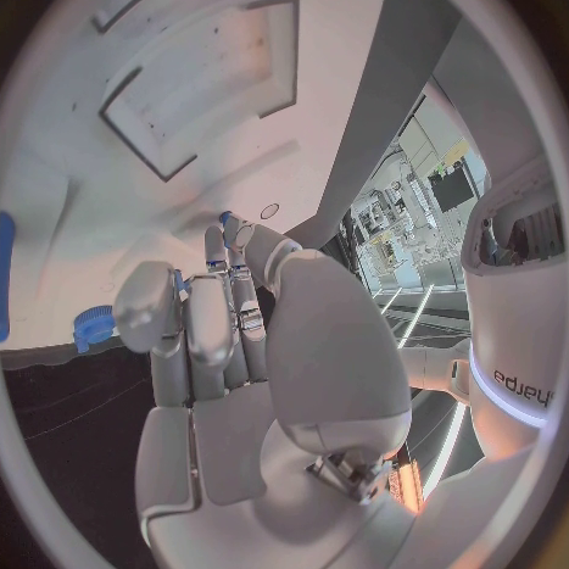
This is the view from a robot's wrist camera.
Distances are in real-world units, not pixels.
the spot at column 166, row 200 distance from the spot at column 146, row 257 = 5.7 centimeters
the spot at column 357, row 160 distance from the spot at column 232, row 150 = 17.8 centimeters
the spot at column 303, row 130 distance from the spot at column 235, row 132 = 5.5 centimeters
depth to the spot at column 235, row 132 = 7.4 centimeters
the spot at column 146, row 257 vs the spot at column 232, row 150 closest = the spot at column 232, row 150
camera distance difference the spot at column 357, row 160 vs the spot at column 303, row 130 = 8.4 centimeters
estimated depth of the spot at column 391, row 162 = 188.1 centimeters
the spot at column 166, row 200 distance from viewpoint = 8.5 centimeters
